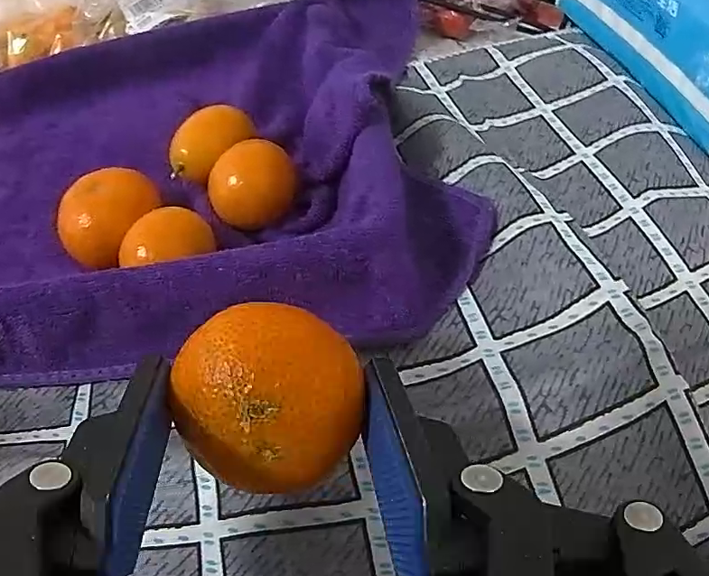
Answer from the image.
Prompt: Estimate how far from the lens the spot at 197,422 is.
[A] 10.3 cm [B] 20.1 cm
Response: [A] 10.3 cm

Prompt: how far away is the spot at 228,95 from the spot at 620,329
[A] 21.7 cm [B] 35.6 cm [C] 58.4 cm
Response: [A] 21.7 cm

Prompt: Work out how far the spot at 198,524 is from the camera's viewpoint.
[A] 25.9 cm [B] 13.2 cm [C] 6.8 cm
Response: [B] 13.2 cm

